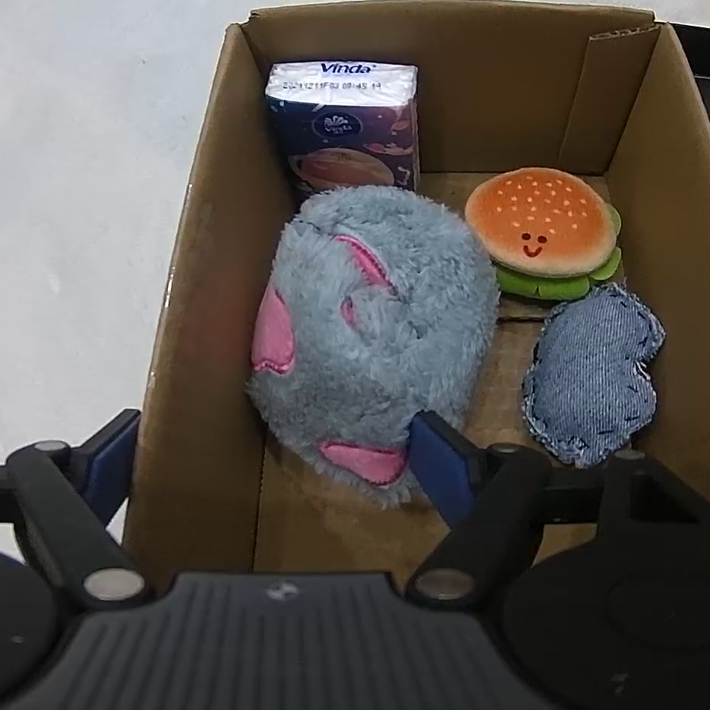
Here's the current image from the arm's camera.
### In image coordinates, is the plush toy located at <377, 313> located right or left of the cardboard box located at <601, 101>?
left

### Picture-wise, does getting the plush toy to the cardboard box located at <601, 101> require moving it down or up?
up

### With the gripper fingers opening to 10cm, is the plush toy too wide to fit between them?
no

